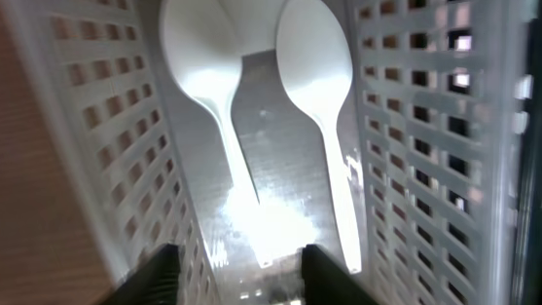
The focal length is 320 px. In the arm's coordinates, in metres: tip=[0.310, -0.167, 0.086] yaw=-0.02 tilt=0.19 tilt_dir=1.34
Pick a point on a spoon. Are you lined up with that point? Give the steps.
Spoon: pixel (315, 66)
Where the gripper would land: (229, 164)
Offset right in the image ~ 0.045 m
Offset up in the image ~ 0.055 m
Image right, in the arm's axes = (cos(yaw), sin(yaw)) = (cos(-0.02), sin(-0.02)) = (1.000, -0.020)
Image up, in the arm's axes = (-sin(yaw), cos(yaw)) = (0.020, 1.000)
Move = offset right * image right + offset up * image up = 0.045 * (1.000, -0.020) + 0.055 * (0.020, 1.000) = (0.046, 0.054) m
Goal = tip + move = (0.310, -0.167) + (0.046, 0.054) = (0.356, -0.113) m
Distance to move = sqrt(0.046**2 + 0.054**2) = 0.071 m
Lined up (within 0.02 m)? 0.071 >= 0.02, so no
